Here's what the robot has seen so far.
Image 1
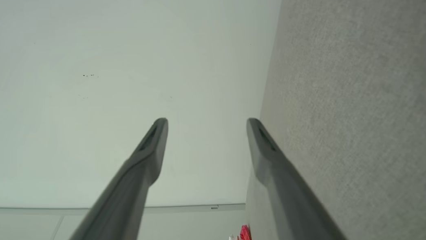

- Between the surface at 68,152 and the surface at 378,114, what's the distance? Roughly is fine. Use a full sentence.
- As the crow flies, the surface at 68,152 to the surface at 378,114 is 100 cm.
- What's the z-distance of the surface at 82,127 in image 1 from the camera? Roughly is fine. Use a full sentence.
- The surface at 82,127 in image 1 sits 73 cm from the camera.
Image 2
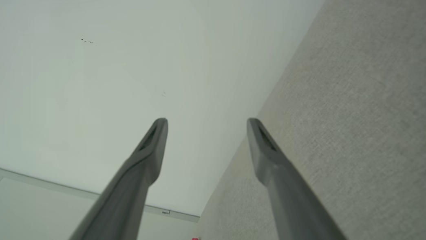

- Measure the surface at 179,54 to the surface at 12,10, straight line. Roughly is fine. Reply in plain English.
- Straight-line distance, the surface at 179,54 to the surface at 12,10: 51 cm.
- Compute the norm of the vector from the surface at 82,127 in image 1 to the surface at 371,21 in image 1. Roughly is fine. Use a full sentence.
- The distance of the surface at 82,127 in image 1 from the surface at 371,21 in image 1 is about 86 cm.
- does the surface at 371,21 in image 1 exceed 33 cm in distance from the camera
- Nope
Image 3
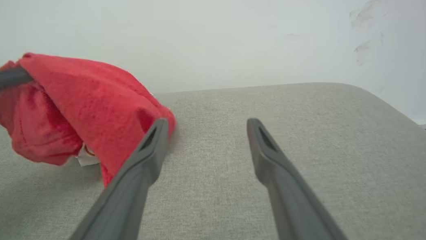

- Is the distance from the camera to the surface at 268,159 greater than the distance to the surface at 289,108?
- Nope
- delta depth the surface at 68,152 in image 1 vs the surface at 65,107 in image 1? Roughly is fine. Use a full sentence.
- Along the optical axis, the surface at 68,152 in image 1 lies beyond the surface at 65,107 in image 1 by 14 cm.
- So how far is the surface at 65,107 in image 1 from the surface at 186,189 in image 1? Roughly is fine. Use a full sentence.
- The vector from the surface at 65,107 in image 1 to the surface at 186,189 in image 1 has a length of 63 cm.
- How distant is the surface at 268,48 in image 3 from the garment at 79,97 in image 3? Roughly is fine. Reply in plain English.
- Straight-line distance, the garment at 79,97 in image 3 to the surface at 268,48 in image 3: 51 cm.
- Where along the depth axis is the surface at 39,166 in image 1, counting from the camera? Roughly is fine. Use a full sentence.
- The distance from the camera to the surface at 39,166 in image 1 is 86 cm.
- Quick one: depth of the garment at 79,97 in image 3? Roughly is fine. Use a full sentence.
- The image puts the garment at 79,97 in image 3 at a depth of 18 cm.
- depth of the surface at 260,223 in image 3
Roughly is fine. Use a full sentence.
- The surface at 260,223 in image 3 appears at a camera distance of 19 cm.
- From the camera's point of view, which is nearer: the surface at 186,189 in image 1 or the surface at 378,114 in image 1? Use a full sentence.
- From the camera's viewpoint, the closer of the surface at 186,189 in image 1 and the surface at 378,114 in image 1 is the surface at 378,114 in image 1.
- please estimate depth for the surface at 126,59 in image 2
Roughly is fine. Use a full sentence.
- The surface at 126,59 in image 2 appears at a camera distance of 59 cm.
